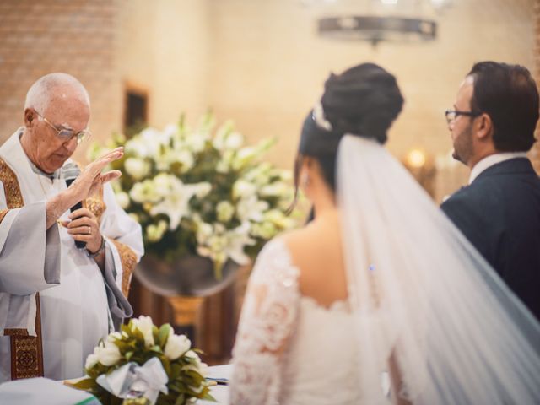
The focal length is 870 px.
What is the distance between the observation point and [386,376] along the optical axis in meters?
2.50

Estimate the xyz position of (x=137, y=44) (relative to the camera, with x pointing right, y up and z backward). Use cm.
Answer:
(-110, 132, -729)

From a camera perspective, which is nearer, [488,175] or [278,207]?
[488,175]

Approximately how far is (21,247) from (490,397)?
1.72 m

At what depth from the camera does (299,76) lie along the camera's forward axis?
33.1ft

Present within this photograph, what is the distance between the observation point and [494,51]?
993 centimetres

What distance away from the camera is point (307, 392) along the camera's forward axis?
7.23 feet

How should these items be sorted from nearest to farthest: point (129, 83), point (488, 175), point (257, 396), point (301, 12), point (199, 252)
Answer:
1. point (257, 396)
2. point (488, 175)
3. point (199, 252)
4. point (129, 83)
5. point (301, 12)

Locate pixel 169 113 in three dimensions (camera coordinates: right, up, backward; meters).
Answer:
(-0.98, 0.86, -8.48)

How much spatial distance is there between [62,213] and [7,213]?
225mm

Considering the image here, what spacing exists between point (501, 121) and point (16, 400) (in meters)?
1.71

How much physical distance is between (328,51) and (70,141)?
699 centimetres

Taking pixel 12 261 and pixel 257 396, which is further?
pixel 12 261

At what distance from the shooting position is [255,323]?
85.4 inches

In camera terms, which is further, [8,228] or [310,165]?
[8,228]

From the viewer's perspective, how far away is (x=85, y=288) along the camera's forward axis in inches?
137

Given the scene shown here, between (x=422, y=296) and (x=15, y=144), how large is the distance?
1.91m

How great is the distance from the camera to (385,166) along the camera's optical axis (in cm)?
237

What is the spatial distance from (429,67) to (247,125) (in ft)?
7.16

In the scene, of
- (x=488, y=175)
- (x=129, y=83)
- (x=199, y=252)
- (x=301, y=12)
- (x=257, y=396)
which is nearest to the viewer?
(x=257, y=396)

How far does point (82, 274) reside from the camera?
3.47 m

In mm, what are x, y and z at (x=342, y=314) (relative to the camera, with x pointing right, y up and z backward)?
(184, -282, -2205)

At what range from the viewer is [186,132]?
5355 millimetres
